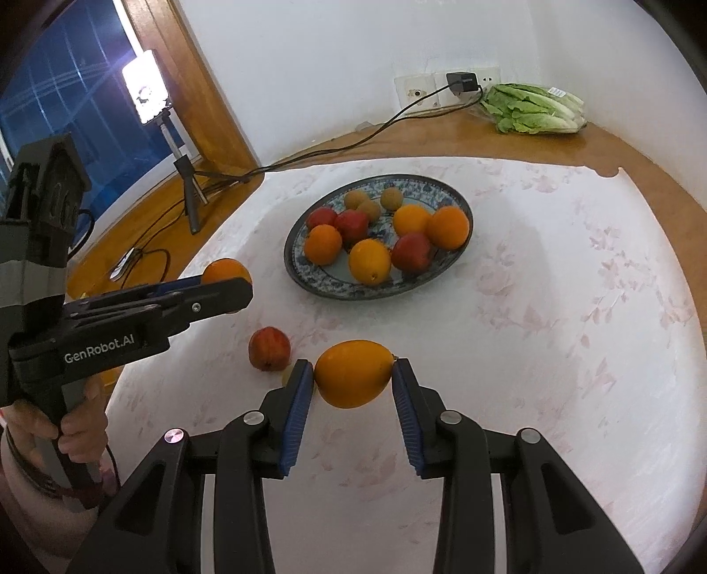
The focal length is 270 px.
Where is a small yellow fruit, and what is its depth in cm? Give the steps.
Pixel: (352, 371)
Edge pixels: (318, 388), (393, 356)
Size in the image = √((393 - 318)² + (388 - 356)²) = 82 px
True size ≈ 3.7 cm
Depth = focal length · true size / size in the image = 270 · 3.7 / 82 = 12.2 cm
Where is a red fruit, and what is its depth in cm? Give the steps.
Pixel: (268, 347)
Edge pixels: (269, 326), (269, 371)
Size in the image = 371 - 326 = 45 px
True size ≈ 3.1 cm
Depth = focal length · true size / size in the image = 270 · 3.1 / 45 = 18.6 cm
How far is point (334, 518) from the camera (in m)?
0.120
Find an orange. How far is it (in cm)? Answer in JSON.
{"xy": [447, 228], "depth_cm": 18.4}
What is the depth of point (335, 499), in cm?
12.8
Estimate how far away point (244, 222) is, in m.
0.360
